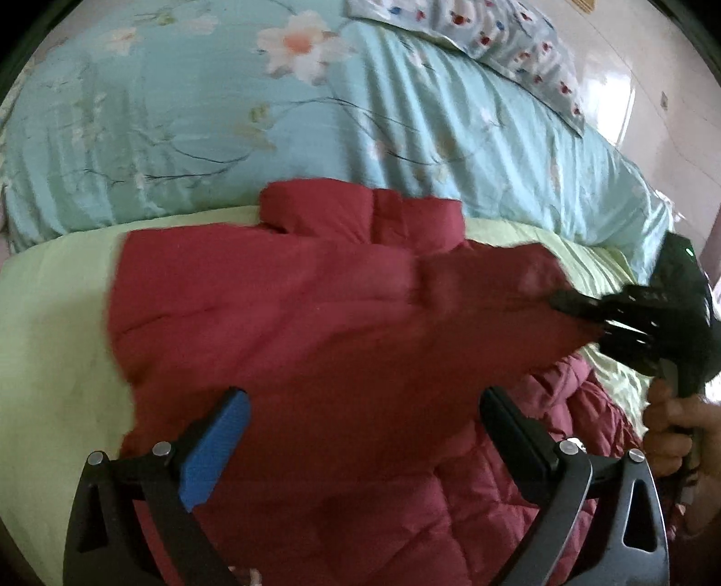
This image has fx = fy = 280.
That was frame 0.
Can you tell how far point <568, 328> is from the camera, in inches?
6.6 in.
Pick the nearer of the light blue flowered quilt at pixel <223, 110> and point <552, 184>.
The light blue flowered quilt at pixel <223, 110>.
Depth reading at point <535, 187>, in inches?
16.4 in.
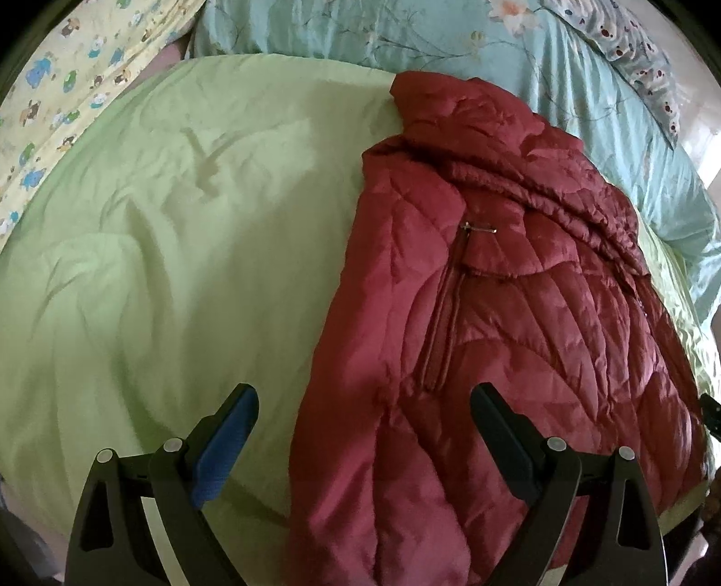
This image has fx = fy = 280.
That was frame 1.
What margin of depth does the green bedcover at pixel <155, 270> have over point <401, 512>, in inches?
1.8 in.
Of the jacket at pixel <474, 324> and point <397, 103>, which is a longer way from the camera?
Point <397, 103>.
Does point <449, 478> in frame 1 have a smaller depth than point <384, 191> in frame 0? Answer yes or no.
Yes.
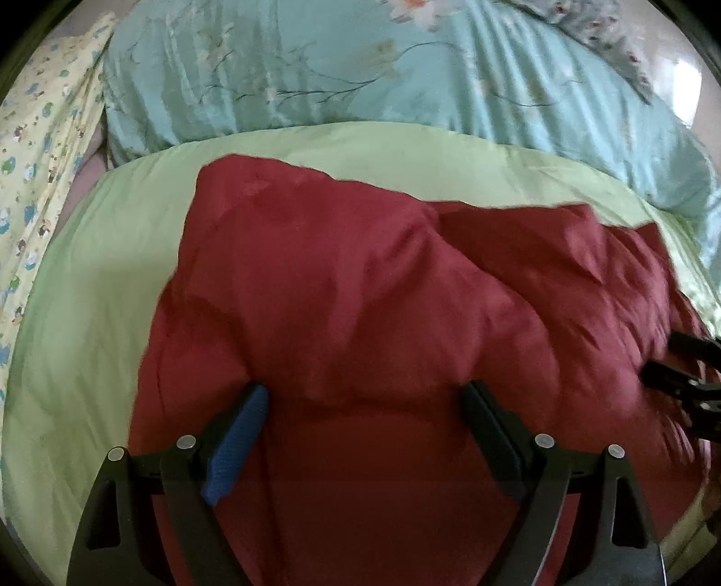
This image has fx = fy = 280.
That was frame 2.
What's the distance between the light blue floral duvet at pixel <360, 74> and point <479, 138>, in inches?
9.1 in.
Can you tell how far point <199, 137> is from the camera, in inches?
17.1 in.
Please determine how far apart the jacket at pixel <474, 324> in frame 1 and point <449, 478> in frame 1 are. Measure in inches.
3.9 in.
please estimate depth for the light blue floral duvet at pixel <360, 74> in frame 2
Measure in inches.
13.7 in.
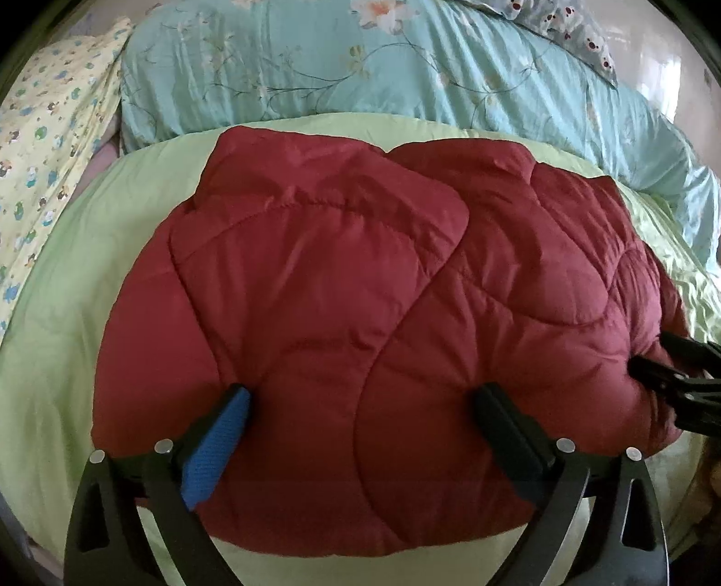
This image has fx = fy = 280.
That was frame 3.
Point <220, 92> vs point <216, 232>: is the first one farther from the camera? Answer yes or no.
Yes.
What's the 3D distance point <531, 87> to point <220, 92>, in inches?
24.9 in.
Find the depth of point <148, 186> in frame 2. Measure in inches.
15.1 in.
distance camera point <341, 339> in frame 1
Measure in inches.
5.8 in.
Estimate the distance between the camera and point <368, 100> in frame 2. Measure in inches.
15.1 in.
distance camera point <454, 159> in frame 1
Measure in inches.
9.4 in.
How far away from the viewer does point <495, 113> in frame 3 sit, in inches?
17.5 in.
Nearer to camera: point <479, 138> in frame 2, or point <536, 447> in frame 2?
Point <536, 447> in frame 2.
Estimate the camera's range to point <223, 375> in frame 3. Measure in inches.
4.8 in.
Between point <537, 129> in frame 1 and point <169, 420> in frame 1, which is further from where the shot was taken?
Point <537, 129> in frame 1.
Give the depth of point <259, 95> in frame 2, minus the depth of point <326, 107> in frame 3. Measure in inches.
-3.4 in.
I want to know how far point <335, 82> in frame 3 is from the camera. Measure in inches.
16.6 in.
